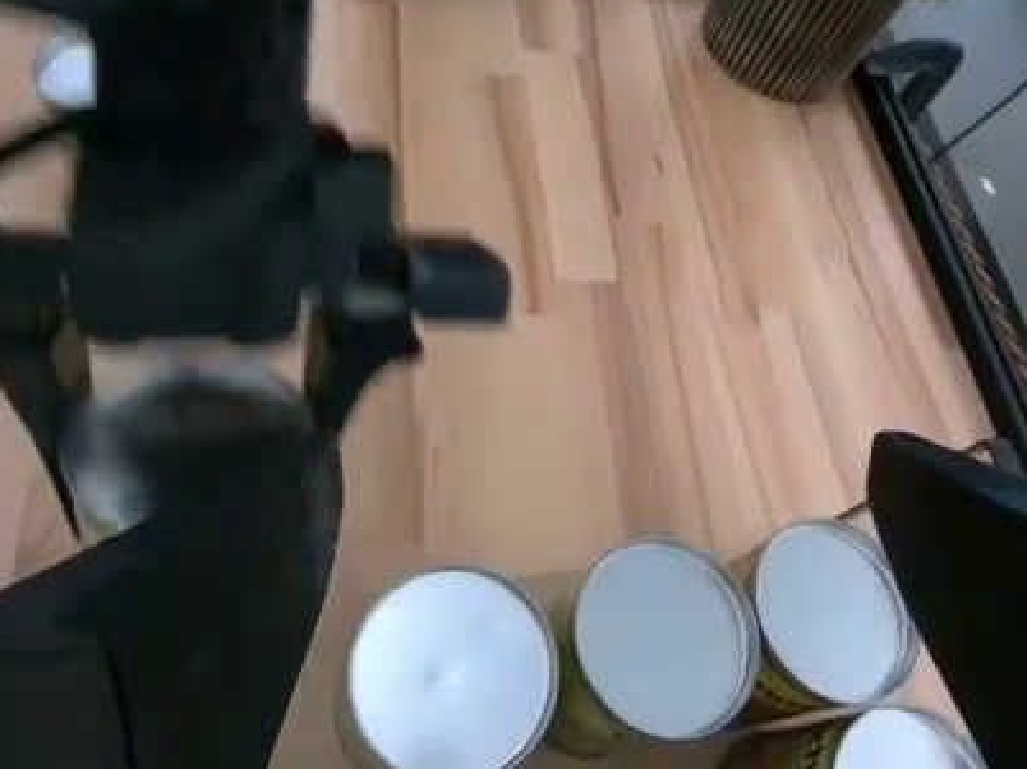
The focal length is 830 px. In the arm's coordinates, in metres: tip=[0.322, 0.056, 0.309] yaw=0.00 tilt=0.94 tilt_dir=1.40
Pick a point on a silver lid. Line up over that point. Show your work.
Silver lid: at (834, 616)
Going straight down, the gripper lands at: (440, 680)
Offset right in the picture: about 0.146 m
Offset up in the picture: about 0.027 m
Picture right, in the arm's axes = (cos(yaw), sin(yaw)) = (cos(0.00), sin(0.00)) = (1.000, 0.000)
Picture up, in the arm's axes = (-sin(yaw), cos(yaw)) = (0.000, 1.000)
Move = offset right * picture right + offset up * picture up = 0.146 * (1.000, 0.000) + 0.027 * (0.000, 1.000) = (0.146, 0.027) m
Target = tip + move = (0.322, 0.056) + (0.146, 0.027) = (0.468, 0.083) m
Length of the move = sqrt(0.146^2 + 0.027^2) = 0.148 m
Lined up before moving (within 0.02 m)? 0.148 >= 0.02, so no
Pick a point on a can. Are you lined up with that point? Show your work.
Can: at (448, 696)
Going straight down, the gripper lands at: (440, 680)
Offset right in the picture: about 0.003 m
Offset up in the picture: about -0.005 m
Picture right, in the arm's axes = (cos(yaw), sin(yaw)) = (cos(0.00), sin(0.00)) = (1.000, 0.000)
Picture up, in the arm's axes = (-sin(yaw), cos(yaw)) = (0.000, 1.000)
Move = offset right * picture right + offset up * picture up = 0.003 * (1.000, 0.000) + (-0.005) * (0.000, 1.000) = (0.003, -0.005) m
Target = tip + move = (0.322, 0.056) + (0.003, -0.005) = (0.325, 0.051) m
Length of the move = sqrt(0.003^2 + (-0.005)^2) = 0.006 m
Lined up (within 0.02 m)? 0.006 < 0.02, so yes
